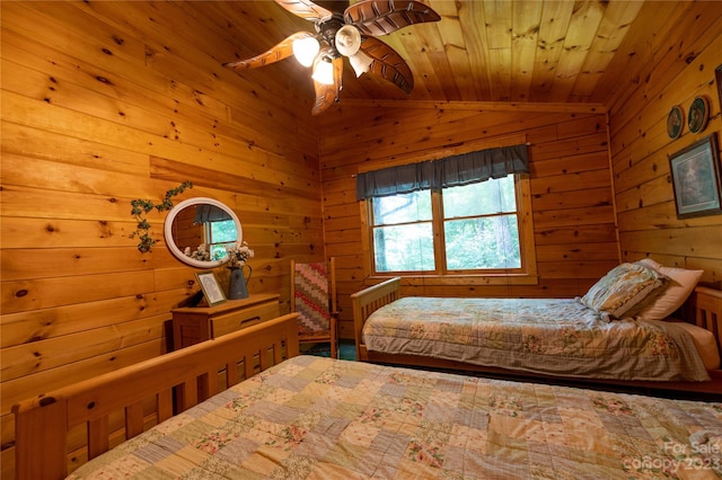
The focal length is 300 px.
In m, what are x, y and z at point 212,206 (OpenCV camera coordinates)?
(-1.26, -0.28, 2.53)

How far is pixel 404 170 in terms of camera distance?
3525 millimetres

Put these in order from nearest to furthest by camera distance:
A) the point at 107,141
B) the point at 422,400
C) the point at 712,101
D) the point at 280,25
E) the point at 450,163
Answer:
the point at 422,400 → the point at 712,101 → the point at 107,141 → the point at 280,25 → the point at 450,163

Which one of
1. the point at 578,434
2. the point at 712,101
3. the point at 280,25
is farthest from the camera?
the point at 280,25

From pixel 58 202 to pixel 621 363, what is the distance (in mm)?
3240

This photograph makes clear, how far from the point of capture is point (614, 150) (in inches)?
106

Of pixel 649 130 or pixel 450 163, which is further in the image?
pixel 450 163

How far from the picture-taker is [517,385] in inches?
45.9

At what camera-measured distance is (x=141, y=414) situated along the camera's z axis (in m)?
1.03

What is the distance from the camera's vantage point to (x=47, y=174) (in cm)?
164

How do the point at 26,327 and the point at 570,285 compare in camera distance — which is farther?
the point at 570,285

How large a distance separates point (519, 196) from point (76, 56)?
144 inches

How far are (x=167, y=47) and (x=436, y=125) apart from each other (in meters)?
2.63

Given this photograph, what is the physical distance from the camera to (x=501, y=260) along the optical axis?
3160 millimetres

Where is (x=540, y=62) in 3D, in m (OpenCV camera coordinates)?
(1.39, -1.38, 2.31)

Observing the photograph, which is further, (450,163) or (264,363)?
(450,163)

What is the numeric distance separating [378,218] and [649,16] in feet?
8.93

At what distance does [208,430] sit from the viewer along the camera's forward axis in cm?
96

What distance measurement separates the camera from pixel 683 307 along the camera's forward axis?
1804 millimetres

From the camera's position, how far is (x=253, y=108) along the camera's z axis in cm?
304

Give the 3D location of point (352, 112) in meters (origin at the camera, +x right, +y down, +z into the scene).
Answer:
(-0.11, -1.67, 3.88)

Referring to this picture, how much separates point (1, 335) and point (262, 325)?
125cm

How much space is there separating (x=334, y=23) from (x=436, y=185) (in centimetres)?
219
